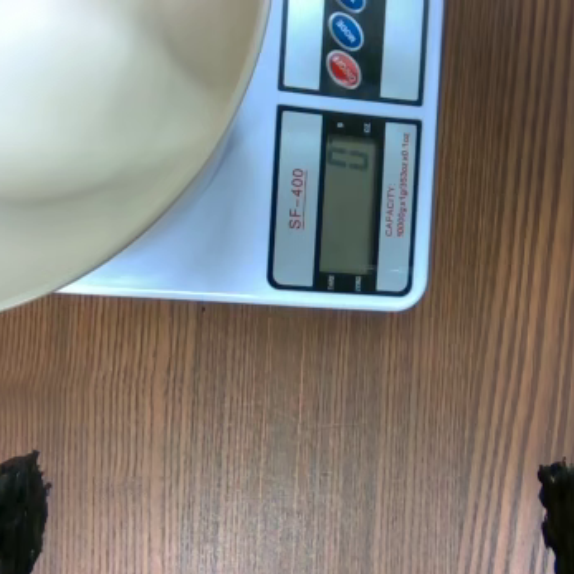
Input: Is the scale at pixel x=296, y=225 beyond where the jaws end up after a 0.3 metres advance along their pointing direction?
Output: no
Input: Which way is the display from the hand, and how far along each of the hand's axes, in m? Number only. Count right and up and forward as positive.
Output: 0.016, 0.011, 0.125
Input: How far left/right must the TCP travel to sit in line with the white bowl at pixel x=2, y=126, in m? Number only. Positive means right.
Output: -0.101
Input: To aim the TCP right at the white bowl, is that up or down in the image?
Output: up
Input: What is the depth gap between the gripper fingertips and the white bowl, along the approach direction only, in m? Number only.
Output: 0.115
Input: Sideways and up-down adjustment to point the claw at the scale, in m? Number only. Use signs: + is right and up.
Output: -0.003, 0.009
